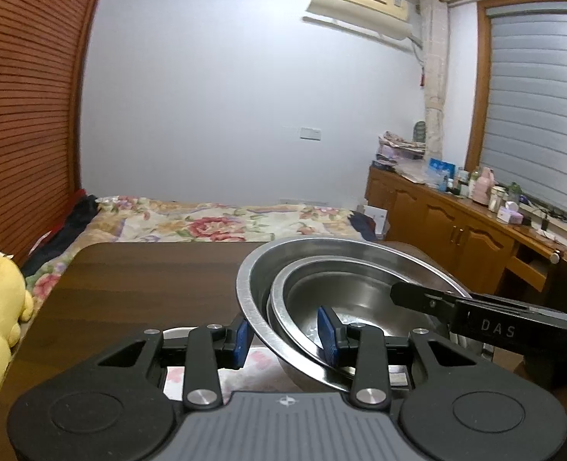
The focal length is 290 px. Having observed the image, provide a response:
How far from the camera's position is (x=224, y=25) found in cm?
171.9

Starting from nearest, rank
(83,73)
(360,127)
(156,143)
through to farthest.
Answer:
1. (83,73)
2. (156,143)
3. (360,127)

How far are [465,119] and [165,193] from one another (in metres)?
2.38

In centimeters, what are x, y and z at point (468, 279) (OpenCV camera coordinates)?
(100.7, 25.5, 131.2)

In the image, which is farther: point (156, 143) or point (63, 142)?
point (156, 143)

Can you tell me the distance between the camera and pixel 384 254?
8.65 inches

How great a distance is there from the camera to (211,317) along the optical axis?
0.32 m

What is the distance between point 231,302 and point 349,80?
2273mm

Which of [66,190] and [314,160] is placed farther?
[314,160]

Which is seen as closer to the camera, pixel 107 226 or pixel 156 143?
pixel 107 226

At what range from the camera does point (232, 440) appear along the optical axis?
0.146 ft

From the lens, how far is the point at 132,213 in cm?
121.0

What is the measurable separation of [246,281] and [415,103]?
2716 mm

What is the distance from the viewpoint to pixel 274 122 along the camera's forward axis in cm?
210.4

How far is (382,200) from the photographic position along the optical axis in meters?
2.21

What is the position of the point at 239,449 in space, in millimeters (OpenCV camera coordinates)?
(-9, 41, 42)

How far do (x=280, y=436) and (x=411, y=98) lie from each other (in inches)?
109.33

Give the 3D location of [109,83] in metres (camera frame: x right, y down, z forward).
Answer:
(-1.325, -1.135, 1.670)

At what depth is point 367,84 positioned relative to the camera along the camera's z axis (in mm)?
2125

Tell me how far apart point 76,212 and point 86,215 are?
5.2cm

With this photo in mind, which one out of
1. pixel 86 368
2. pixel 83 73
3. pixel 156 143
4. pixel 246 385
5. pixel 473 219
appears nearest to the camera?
pixel 86 368

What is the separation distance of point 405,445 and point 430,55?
2.57m

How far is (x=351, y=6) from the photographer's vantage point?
1.68 meters
